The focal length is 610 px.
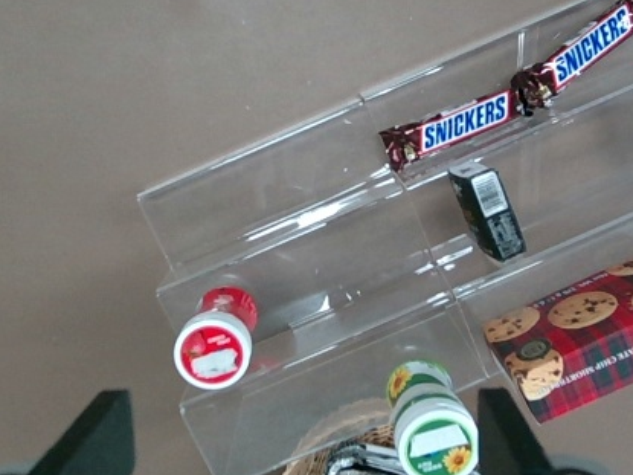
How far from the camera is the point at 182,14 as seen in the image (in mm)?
553

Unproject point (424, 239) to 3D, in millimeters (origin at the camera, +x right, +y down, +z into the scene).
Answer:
(107, 1, 596)

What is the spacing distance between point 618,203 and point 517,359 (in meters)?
0.28

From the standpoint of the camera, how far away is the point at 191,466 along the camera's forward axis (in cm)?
64.4

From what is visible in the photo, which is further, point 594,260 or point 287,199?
point 287,199

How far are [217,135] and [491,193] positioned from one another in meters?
0.27

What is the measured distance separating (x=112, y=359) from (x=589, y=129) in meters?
0.52

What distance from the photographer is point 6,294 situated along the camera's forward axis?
60.6 cm

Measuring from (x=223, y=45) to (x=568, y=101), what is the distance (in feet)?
1.08

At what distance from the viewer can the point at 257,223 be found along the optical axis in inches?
23.13

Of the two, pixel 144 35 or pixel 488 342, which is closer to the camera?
pixel 488 342

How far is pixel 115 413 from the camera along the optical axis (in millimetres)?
138

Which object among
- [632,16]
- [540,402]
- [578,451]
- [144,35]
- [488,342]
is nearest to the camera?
[540,402]

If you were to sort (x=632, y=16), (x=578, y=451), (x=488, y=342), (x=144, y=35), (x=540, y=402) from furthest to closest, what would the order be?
(x=578, y=451) > (x=144, y=35) > (x=632, y=16) > (x=488, y=342) > (x=540, y=402)

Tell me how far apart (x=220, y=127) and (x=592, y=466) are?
511 mm

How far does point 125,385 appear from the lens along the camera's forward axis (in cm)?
62.4

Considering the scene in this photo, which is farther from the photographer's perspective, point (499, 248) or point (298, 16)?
point (298, 16)

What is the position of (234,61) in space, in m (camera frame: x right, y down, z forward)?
(-0.077, -0.165, 0.560)

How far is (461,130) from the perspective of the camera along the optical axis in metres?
0.50

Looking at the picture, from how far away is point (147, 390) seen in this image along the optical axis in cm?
62.5

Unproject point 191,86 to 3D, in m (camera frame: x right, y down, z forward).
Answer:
(-0.117, -0.142, 0.565)

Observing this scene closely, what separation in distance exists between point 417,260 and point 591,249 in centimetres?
18.2

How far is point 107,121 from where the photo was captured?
57.2 centimetres
